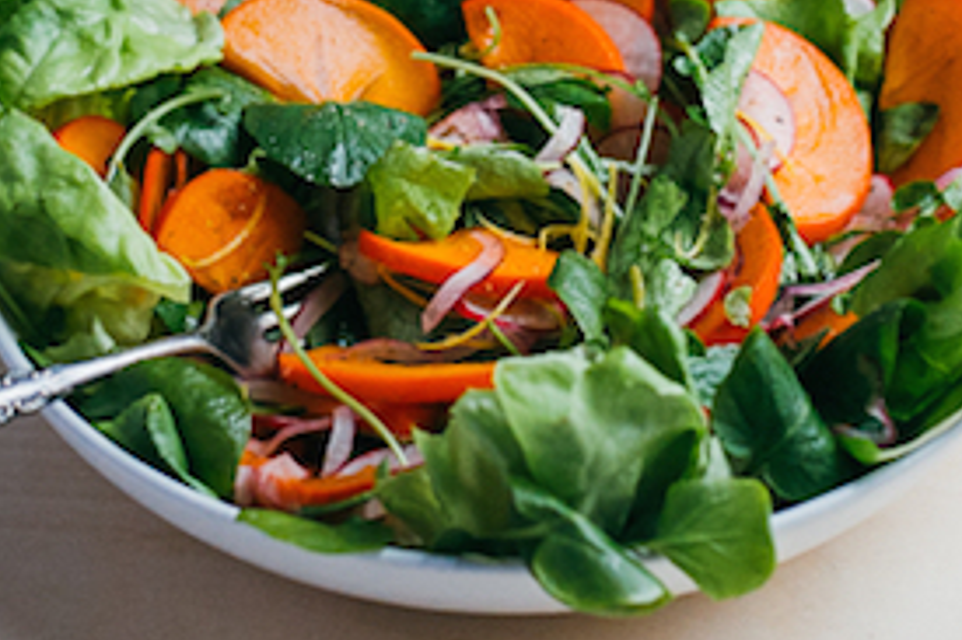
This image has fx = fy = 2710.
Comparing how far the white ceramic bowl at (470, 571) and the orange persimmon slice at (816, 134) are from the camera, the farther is the orange persimmon slice.
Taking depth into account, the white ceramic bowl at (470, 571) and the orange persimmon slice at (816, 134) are 15 centimetres apart.
